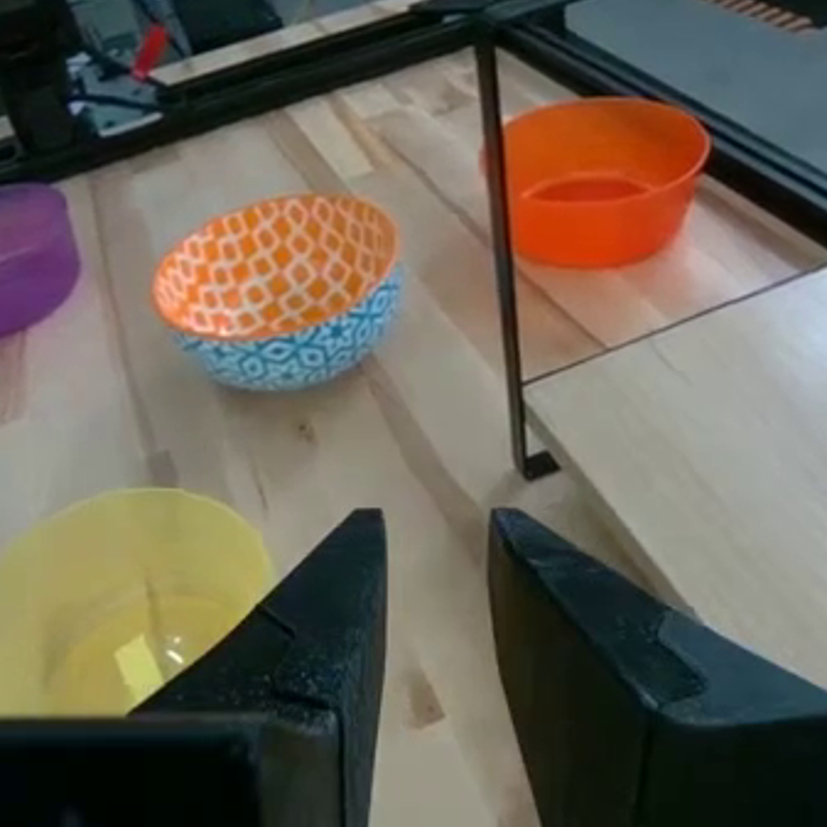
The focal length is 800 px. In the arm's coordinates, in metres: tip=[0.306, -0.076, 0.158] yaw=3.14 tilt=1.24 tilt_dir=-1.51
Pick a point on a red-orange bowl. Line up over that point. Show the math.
Red-orange bowl: pixel (592, 177)
Going straight down, the gripper lands: below the picture
Offset right in the picture ≈ 0.097 m
Offset up in the picture ≈ 0.386 m
Picture right, in the arm's axes = (cos(yaw), sin(yaw)) = (cos(3.14), sin(3.14)) = (-1.000, 0.002)
Picture up, in the arm's axes = (-sin(yaw), cos(yaw)) = (-0.002, -1.000)
Move = offset right * picture right + offset up * picture up = 0.097 * (-1.000, 0.002) + 0.386 * (-0.002, -1.000) = (-0.098, -0.386) m
Goal = tip + move = (0.306, -0.076) + (-0.098, -0.386) = (0.208, -0.462) m
Length of the move = sqrt((-0.098)^2 + (-0.386)^2) = 0.398 m
Already lined up (within 0.02 m)? 0.398 >= 0.02, so no
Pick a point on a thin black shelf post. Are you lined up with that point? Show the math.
Thin black shelf post: pixel (504, 271)
Going straight down, the gripper lands: below the picture
Offset right in the picture ≈ 0.023 m
Offset up in the picture ≈ 0.160 m
Picture right, in the arm's axes = (cos(yaw), sin(yaw)) = (cos(3.14), sin(3.14)) = (-1.000, 0.002)
Picture up, in the arm's axes = (-sin(yaw), cos(yaw)) = (-0.002, -1.000)
Move = offset right * picture right + offset up * picture up = 0.023 * (-1.000, 0.002) + 0.160 * (-0.002, -1.000) = (-0.023, -0.160) m
Goal = tip + move = (0.306, -0.076) + (-0.023, -0.160) = (0.283, -0.236) m
Length of the move = sqrt((-0.023)^2 + (-0.160)^2) = 0.162 m
Lined up (within 0.02 m)? 0.162 >= 0.02, so no
